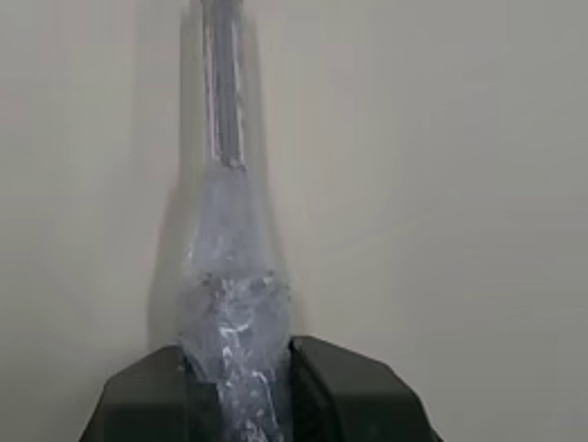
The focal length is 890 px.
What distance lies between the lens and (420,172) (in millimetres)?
115

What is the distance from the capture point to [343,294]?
0.11 m

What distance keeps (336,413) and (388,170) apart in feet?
0.15

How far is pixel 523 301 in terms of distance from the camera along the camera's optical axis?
0.363ft

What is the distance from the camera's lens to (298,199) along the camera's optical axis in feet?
0.36

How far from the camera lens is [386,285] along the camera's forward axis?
0.357ft

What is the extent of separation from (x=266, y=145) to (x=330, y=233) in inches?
0.54

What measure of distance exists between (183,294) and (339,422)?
0.097ft

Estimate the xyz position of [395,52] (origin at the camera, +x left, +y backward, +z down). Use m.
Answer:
(-0.013, -0.120, -0.022)

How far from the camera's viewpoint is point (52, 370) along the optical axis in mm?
100

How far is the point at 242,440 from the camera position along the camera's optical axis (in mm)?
89

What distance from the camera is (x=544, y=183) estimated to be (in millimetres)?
117

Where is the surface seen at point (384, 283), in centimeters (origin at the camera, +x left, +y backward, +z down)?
(-1.1, -10.9, 0.8)

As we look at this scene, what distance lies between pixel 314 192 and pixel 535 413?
37 millimetres

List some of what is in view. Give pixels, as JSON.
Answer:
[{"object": "clear screwdriver", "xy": [221, 50]}]
